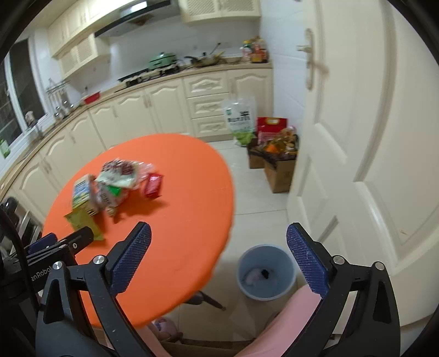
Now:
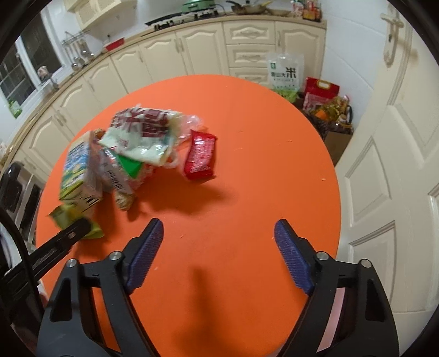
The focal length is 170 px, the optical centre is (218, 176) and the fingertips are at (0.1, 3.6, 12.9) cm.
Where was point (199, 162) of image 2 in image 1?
[151, 188]
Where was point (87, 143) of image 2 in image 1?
[88, 181]
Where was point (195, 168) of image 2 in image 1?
[149, 191]
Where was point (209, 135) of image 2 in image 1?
[158, 174]
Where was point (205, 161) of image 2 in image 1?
[154, 187]
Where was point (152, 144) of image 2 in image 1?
[127, 178]
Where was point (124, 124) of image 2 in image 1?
[111, 169]
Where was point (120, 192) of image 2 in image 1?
[109, 206]
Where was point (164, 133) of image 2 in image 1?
[132, 172]
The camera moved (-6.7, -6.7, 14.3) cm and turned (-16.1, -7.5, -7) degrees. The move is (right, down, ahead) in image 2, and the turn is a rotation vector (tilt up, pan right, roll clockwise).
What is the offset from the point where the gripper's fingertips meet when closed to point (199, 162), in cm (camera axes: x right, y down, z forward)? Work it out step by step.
Same point in image 1: (151, 188)
Lens distortion: small
Without the rotation = (151, 188) rotated by (16.1, 7.5, 7) degrees = (176, 133)
Parallax in y = 133 − 162 = -29 px
Pixels from centre = 133 − 176 = -43 px
Depth = (focal length × move down − pixels from centre × move ahead) ÷ parallax = (170 × (-6.7) − (-43) × 14.3) ÷ (-29) = (-1139 − (-614.9)) ÷ (-29) = -524.1 ÷ (-29) = 18.1 cm
Right of the camera = (x − centre x) × depth ÷ focal length = (199 − 218) × 18.1 ÷ 170 = -2.0 cm
Down from the camera = (y − centre y) × depth ÷ focal length = (162 − 176) × 18.1 ÷ 170 = -1.5 cm
Offset = (right, down, depth) − fingertips = (-2.0, -1.5, 18.1) − (0.1, 3.6, 12.9) = (-2.1, -5.1, 5.2) cm
Between the fingers? no
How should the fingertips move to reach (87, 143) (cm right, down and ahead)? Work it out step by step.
Same point in image 1: (88, 181)
Lens distortion: too large to triangulate
Depth ≈ 17.4 cm
Right of the camera ≈ -17.4 cm
Down from the camera ≈ -4.5 cm
Offset = (right, down, depth) − fingertips = (-17.4, -4.5, 17.4) − (0.1, 3.6, 12.9) = (-17.5, -8.1, 4.5) cm
Between the fingers? no
